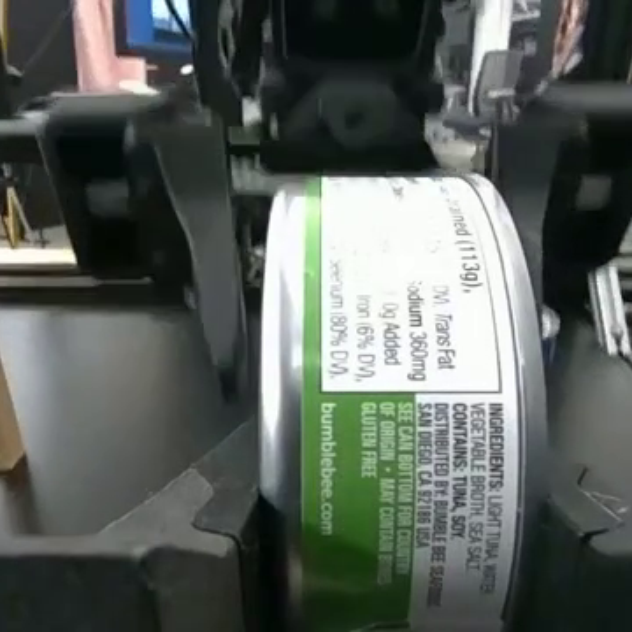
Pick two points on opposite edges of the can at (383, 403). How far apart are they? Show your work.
Physical size ~ 3.5 cm
Edges: (260, 403), (545, 403)
Size in the image = 545 - 260 = 285 px
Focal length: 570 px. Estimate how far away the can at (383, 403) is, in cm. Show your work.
Depth = focal length * physical size / size in the image = 570 * 3.5 / 285 = 7.0 cm
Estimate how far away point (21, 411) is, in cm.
41.5
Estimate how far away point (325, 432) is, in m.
0.068
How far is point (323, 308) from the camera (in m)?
0.072
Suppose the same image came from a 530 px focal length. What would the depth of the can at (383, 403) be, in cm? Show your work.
Depth = focal length * physical size / size in the image = 530 * 3.5 / 285 = 6.5 cm
